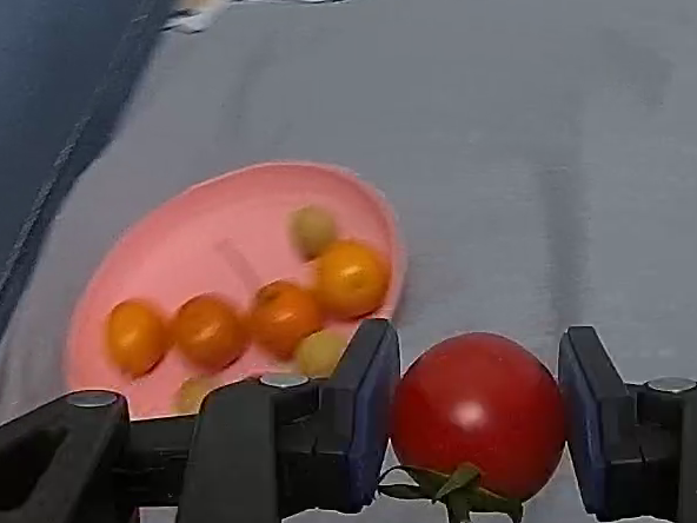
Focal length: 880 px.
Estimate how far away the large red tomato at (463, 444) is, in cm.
12.9
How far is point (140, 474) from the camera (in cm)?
8.7
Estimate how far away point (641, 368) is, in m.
0.377
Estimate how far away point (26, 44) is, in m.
0.575
